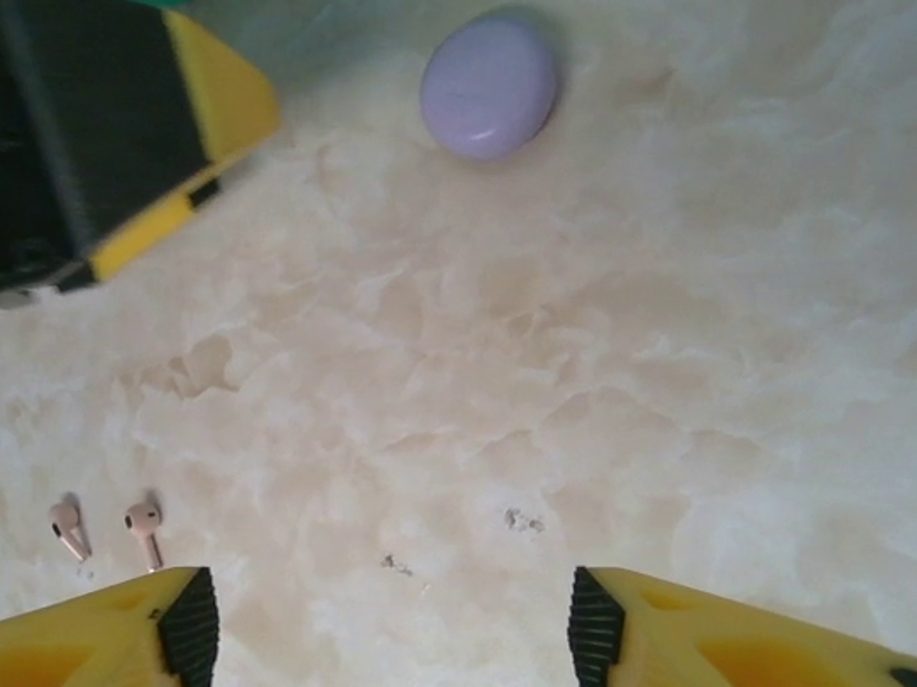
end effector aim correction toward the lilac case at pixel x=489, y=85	Right by 34 mm and up by 55 mm
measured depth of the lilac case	226 mm
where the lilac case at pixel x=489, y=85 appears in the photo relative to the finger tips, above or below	Above
